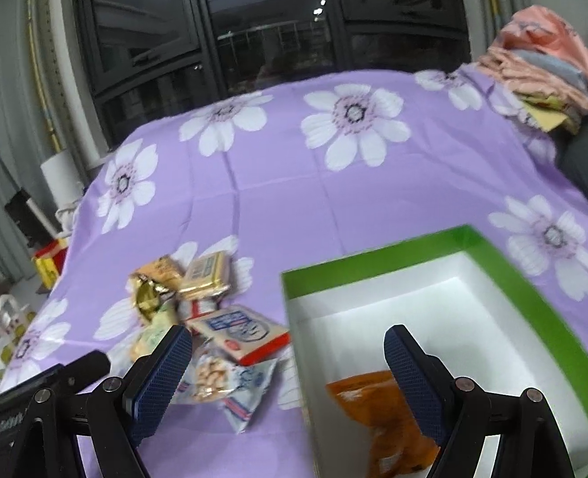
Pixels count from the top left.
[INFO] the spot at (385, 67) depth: 41.7 in
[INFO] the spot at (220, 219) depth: 19.0 in
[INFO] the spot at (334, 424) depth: 6.8 in
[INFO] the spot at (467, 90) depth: 18.6 in
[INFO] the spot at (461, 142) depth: 18.4 in
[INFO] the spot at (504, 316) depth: 7.6 in
